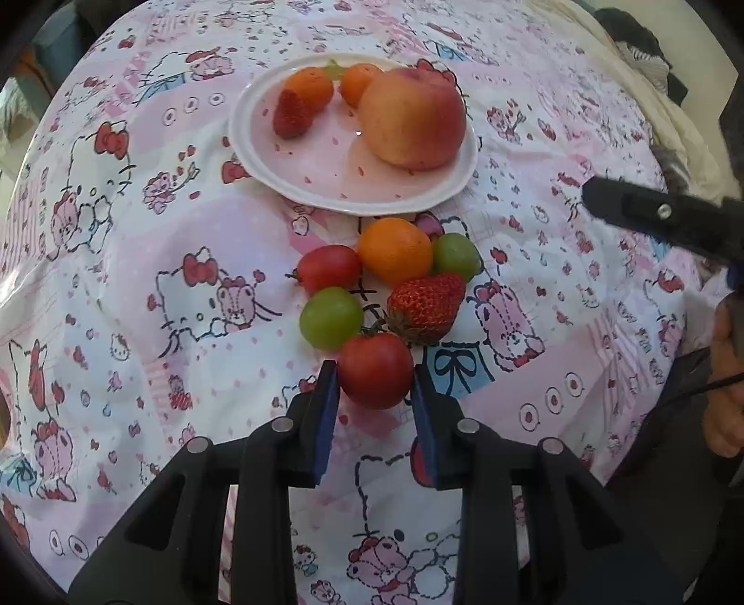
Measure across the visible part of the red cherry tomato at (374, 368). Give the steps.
Physical size ~ 3.0 cm
Opposite edges: (337, 374), (412, 363)
Size in the image = sqrt((412 - 337)**2 + (374 - 363)**2) = 76 px
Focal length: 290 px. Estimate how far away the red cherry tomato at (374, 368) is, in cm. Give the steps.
Distance = focal length * physical size / size in the image = 290 * 3.0 / 76 = 11.4 cm
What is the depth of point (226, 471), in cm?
6.1
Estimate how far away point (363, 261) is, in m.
0.160
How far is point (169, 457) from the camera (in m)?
0.118
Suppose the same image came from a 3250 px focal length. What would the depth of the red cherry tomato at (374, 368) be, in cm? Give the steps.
Distance = focal length * physical size / size in the image = 3250 * 3.0 / 76 = 128.3 cm
